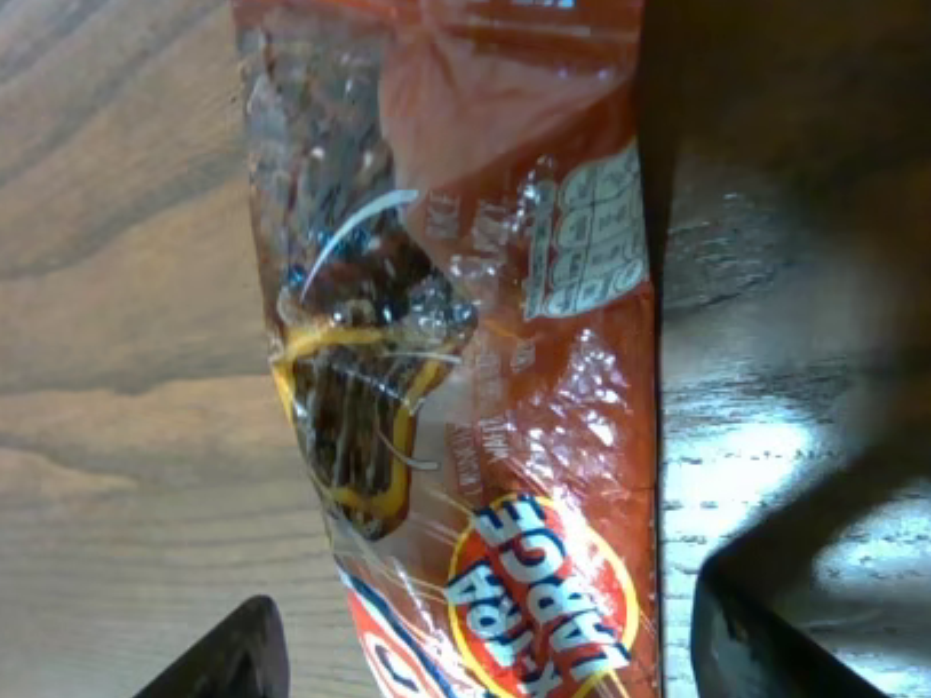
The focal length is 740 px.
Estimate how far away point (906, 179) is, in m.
0.065
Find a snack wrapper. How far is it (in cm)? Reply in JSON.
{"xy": [438, 97], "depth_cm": 6.8}
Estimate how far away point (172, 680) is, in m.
0.070
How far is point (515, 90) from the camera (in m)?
0.066
